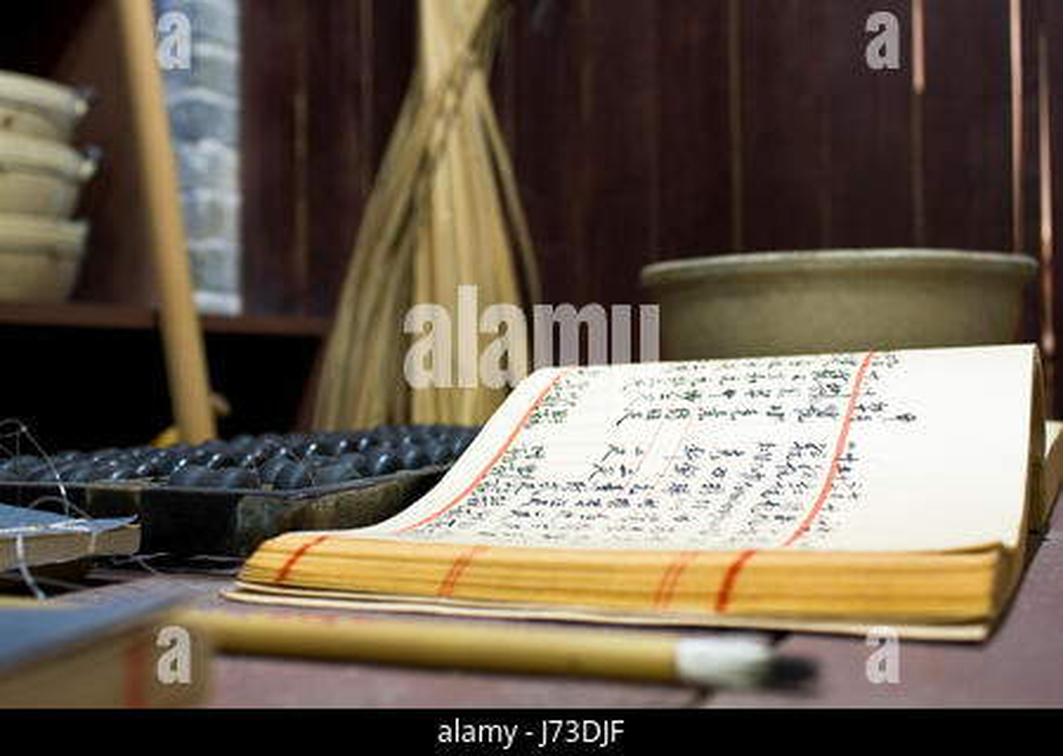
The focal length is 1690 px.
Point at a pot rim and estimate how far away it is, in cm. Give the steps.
Location: (839, 263)
Edge pixels: (641, 272), (1038, 263)
Size in pixels = sqrt((1038 - 641)^2 + (272 - 263)^2) = 397 px
Real size: about 20.1 cm
Depth = focal length * real size / size in pixels = 1690 * 20.1 / 397 = 85.6 cm
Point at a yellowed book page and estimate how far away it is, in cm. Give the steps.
Location: (584, 613)
Edge pixels: (223, 591), (988, 634)
Size in pixels = sqrt((988 - 223)^2 + (634 - 591)^2) = 766 px
Real size: about 23.0 cm
Depth = focal length * real size / size in pixels = 1690 * 23.0 / 766 = 50.7 cm
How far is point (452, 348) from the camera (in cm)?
119.1
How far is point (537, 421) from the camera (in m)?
0.68
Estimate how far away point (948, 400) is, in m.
0.61
